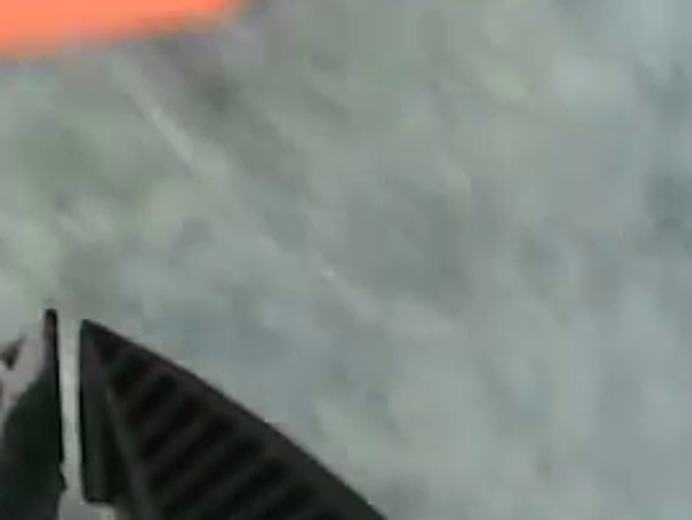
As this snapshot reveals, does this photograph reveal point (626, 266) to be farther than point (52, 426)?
Yes

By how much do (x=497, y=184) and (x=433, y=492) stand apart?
0.137ft

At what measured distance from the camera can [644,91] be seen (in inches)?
5.92

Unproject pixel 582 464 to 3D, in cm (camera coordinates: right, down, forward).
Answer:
(3.0, 2.7, 15.9)

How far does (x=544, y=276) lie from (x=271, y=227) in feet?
0.12

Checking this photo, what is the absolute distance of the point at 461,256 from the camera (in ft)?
0.50

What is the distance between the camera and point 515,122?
0.15 meters

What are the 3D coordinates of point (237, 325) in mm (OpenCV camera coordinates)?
(-14, 9, 150)

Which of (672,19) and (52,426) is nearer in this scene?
(52,426)

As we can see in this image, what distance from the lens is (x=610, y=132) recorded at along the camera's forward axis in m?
0.15

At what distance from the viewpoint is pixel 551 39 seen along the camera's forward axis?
14.8cm

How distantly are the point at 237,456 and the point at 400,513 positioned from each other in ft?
0.18

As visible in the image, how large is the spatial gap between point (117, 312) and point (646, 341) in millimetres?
68

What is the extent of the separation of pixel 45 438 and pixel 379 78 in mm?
62

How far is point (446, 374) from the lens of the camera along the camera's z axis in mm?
155

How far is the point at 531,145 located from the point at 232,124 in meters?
0.04

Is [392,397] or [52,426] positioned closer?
[52,426]

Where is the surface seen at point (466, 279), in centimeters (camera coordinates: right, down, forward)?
(1.5, 0.2, 15.3)

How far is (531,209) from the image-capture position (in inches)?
5.97

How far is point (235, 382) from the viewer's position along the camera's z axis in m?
0.15

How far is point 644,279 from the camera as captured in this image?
0.15 meters
